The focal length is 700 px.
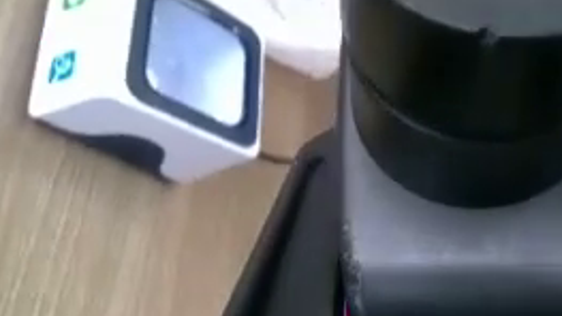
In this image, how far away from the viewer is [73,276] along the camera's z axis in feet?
1.261

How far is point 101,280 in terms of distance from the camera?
397 millimetres

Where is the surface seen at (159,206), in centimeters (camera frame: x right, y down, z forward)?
(-7.3, 3.0, 44.7)

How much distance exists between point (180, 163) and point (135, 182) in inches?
1.18

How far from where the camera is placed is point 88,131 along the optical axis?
15.48 inches

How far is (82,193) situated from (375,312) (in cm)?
33.9

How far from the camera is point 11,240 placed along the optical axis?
36.1 cm

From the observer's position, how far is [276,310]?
0.286 feet

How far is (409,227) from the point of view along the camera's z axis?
0.269 ft

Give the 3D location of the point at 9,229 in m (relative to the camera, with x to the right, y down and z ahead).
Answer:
(-0.130, 0.035, 0.361)

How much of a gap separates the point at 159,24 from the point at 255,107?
76mm

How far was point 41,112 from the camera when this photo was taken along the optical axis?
37.5 cm

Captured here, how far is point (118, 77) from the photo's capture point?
36.3 centimetres

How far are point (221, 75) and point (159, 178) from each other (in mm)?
81

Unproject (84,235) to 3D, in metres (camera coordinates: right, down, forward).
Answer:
(-0.104, 0.043, 0.396)

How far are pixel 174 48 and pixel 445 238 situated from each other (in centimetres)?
33.3

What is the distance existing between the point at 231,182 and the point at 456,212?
1.414ft

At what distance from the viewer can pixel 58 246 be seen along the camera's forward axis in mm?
382
